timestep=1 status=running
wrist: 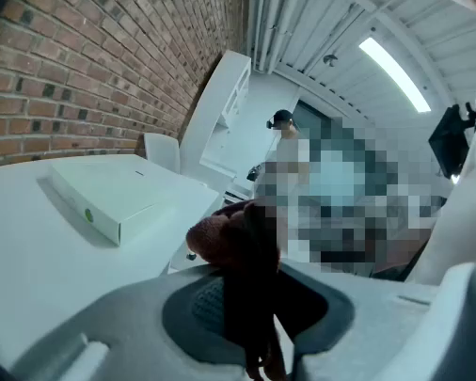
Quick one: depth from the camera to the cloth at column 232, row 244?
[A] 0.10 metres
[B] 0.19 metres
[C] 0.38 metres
A
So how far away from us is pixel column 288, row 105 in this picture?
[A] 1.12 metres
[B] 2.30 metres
B
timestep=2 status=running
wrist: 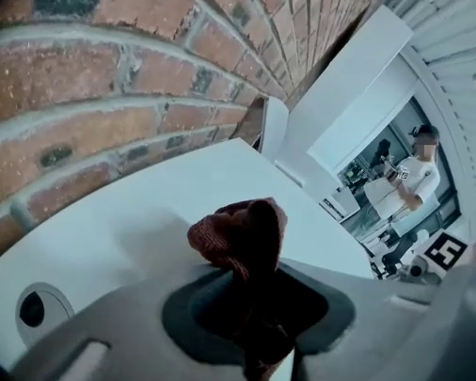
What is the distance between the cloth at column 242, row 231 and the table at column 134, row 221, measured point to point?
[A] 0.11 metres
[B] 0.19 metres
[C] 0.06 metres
A
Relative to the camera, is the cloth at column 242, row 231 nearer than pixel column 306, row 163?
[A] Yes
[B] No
A
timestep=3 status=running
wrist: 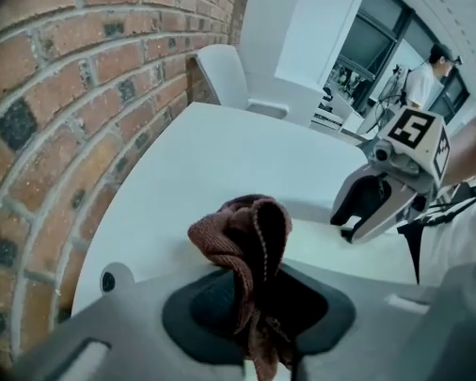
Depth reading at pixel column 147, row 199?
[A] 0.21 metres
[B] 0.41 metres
A
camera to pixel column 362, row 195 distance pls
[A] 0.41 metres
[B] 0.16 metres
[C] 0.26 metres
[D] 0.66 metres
B
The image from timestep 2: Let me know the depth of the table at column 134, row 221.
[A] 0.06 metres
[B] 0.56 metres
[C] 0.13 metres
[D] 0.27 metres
C
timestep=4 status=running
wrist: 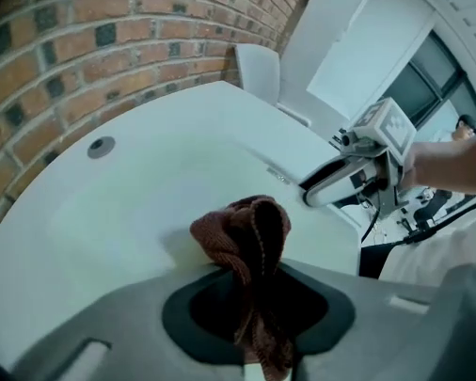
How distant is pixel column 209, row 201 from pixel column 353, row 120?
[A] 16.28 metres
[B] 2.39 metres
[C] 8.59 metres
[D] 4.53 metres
B
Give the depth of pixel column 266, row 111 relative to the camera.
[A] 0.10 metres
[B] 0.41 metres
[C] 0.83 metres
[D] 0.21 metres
B
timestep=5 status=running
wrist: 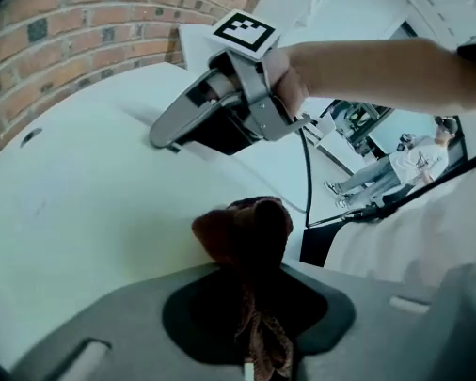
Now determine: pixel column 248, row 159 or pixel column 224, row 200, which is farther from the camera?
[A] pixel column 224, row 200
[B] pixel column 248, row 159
B
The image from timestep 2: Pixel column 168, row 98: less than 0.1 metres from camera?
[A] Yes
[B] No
B
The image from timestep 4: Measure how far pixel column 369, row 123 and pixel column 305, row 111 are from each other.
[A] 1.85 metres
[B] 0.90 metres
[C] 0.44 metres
B
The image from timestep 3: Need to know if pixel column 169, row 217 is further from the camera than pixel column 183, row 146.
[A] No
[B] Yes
A
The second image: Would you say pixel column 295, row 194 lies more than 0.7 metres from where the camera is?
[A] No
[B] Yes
A
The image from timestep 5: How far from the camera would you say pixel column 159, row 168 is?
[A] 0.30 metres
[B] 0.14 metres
B
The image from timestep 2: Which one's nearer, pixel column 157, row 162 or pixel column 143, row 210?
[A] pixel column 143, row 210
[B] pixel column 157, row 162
A
